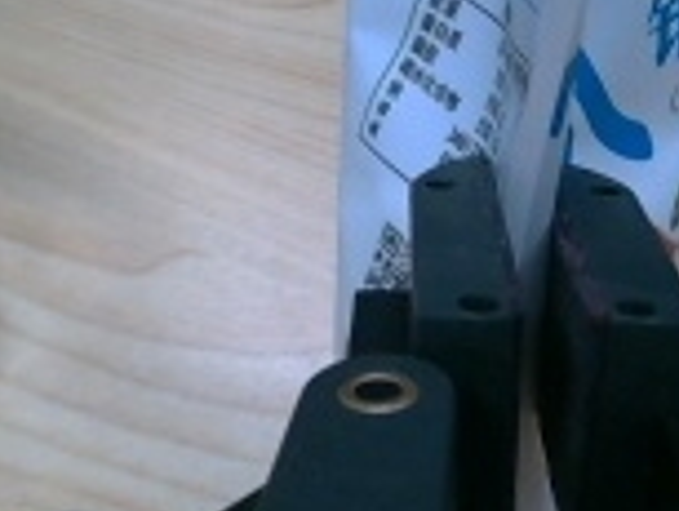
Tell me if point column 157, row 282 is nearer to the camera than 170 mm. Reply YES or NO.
NO.
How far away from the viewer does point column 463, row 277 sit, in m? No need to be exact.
0.08 m.
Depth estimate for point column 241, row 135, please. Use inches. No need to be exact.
10 in.
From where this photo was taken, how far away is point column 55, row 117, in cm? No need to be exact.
27 cm.
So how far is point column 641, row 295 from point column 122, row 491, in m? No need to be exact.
0.15 m.
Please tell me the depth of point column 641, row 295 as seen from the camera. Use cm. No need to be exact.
8 cm.
